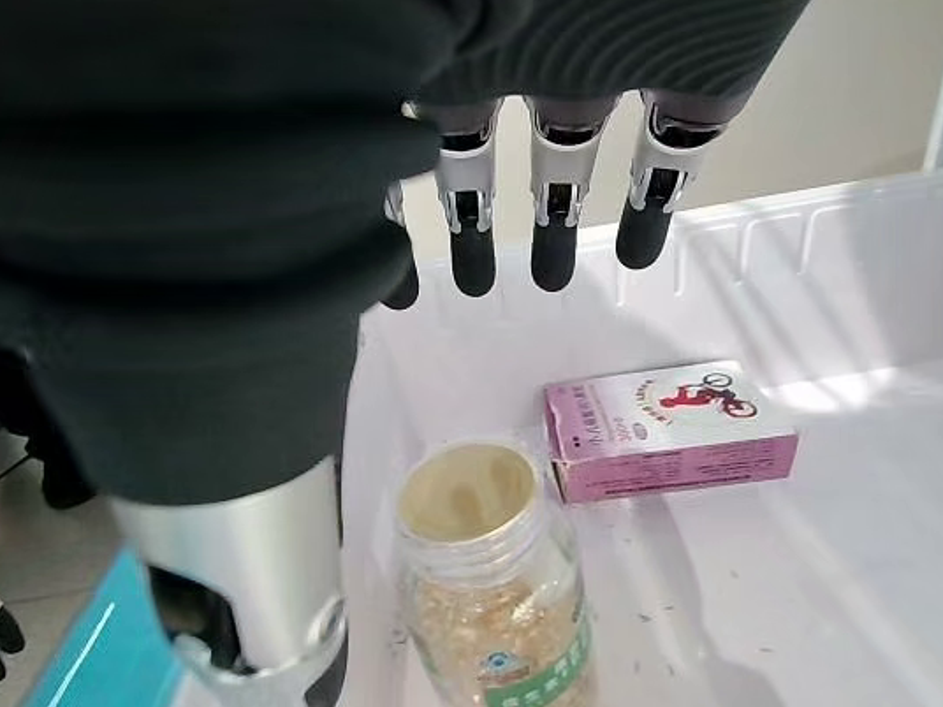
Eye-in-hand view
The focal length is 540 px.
the pink medicine box seen at [665, 433] camera depth: 10.1 in
the pink medicine box seen at [665, 433] overall length: 4.4 in
